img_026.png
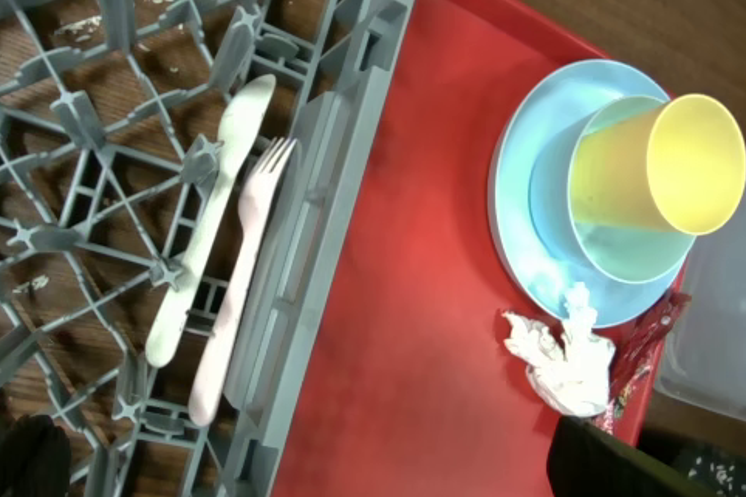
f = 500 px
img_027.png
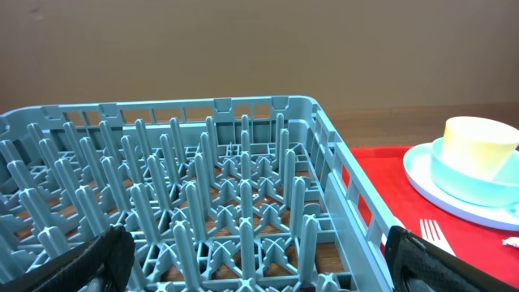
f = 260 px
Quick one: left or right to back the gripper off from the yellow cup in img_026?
left
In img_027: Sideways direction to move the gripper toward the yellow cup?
right
